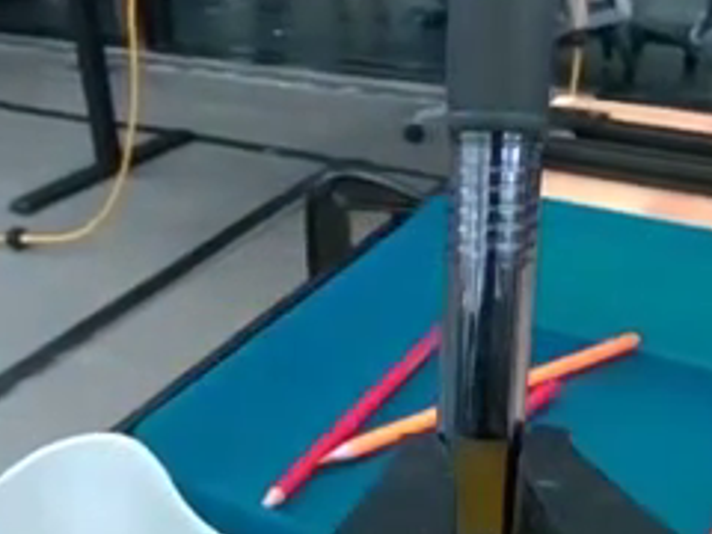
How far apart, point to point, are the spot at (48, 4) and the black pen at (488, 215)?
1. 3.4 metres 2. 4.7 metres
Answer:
2
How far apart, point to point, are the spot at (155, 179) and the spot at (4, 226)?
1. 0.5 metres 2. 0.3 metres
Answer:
1
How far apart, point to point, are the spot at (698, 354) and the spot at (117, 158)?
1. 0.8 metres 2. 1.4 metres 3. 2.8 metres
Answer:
3
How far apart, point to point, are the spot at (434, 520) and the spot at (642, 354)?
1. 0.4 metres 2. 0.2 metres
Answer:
1
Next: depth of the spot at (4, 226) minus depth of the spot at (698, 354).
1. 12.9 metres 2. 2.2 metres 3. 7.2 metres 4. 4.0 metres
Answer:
2
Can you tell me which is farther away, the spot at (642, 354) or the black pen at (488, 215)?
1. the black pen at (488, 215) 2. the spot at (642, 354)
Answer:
2
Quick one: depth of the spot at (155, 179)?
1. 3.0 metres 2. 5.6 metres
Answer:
1
